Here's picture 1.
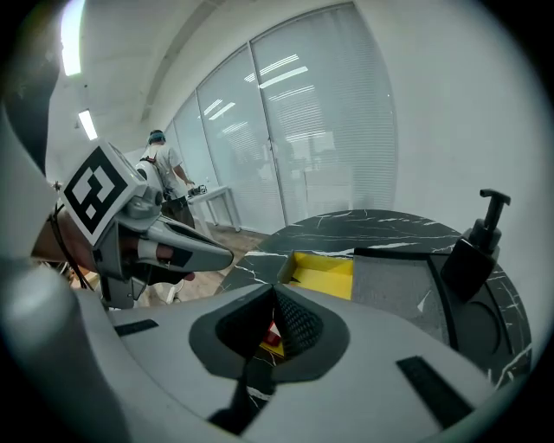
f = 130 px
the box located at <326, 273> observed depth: 26.0 centimetres.
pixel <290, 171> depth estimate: 126.2 centimetres.
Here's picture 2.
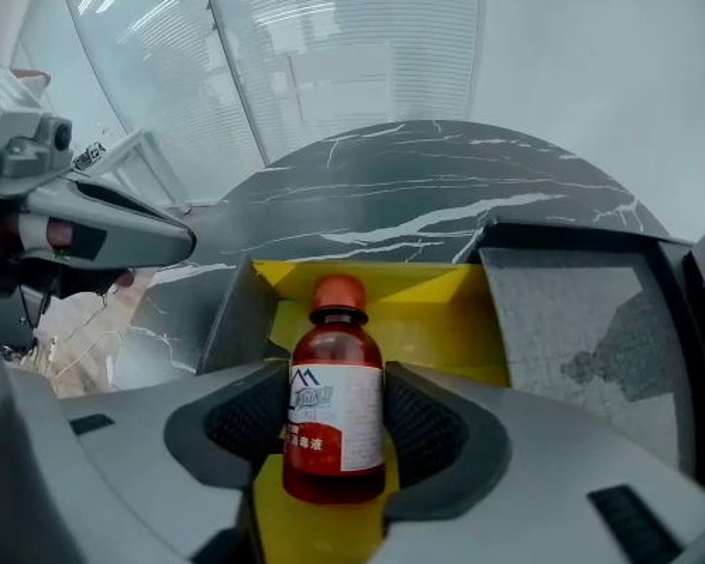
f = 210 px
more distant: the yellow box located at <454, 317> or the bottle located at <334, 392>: The yellow box.
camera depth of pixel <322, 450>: 7.4 centimetres.
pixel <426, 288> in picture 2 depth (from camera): 12.2 centimetres.
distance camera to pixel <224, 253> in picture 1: 14.4 centimetres.
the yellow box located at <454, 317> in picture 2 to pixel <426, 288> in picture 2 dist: 3.2 centimetres.
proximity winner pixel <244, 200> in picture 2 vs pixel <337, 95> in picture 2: Pixel <244, 200> in picture 2.
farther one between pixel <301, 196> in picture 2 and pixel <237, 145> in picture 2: Pixel <237, 145> in picture 2.
